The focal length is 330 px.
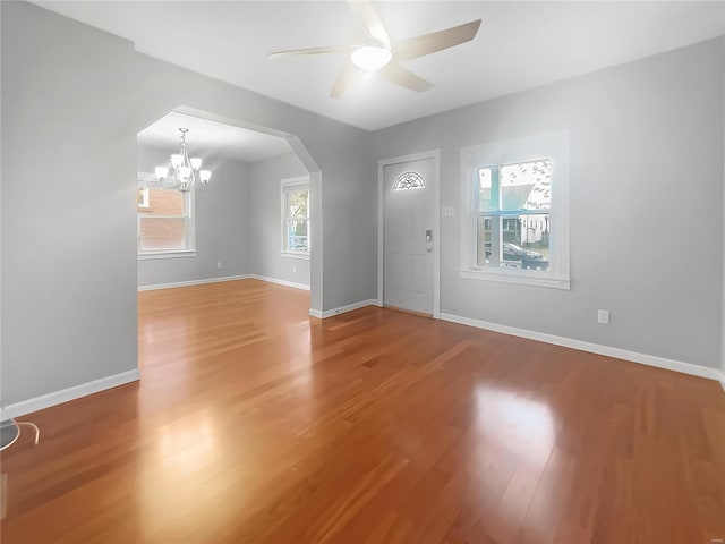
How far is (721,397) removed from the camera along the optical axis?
90.4 inches

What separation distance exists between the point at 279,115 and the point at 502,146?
2.44 m

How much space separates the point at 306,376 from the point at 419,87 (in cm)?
240

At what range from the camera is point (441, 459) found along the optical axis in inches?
66.3

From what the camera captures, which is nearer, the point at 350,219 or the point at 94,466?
the point at 94,466

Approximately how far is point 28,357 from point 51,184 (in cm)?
112

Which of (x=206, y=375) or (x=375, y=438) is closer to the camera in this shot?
(x=375, y=438)

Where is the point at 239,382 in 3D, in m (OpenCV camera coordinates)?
(-0.93, 0.84, 2.53)

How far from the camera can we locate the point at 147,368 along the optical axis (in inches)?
109

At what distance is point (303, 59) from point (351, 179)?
1.96 metres

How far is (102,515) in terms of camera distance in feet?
4.41

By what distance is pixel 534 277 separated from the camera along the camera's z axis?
11.4ft

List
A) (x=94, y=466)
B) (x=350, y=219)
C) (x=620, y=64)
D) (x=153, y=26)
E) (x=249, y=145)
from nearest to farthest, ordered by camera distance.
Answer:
(x=94, y=466) → (x=153, y=26) → (x=620, y=64) → (x=350, y=219) → (x=249, y=145)

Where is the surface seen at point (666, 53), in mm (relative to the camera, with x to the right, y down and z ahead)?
(2432, -1744, 2662)

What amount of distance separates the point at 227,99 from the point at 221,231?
4.36 metres

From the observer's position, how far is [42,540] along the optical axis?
123 cm

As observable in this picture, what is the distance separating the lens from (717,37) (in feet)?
8.13

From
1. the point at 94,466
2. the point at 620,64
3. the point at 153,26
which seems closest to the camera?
the point at 94,466

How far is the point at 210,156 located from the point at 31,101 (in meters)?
4.78

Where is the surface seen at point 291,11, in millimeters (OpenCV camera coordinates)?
(-459, -1685, 2158)

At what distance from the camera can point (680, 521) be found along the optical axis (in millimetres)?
1322

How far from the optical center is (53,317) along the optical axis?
2219 millimetres
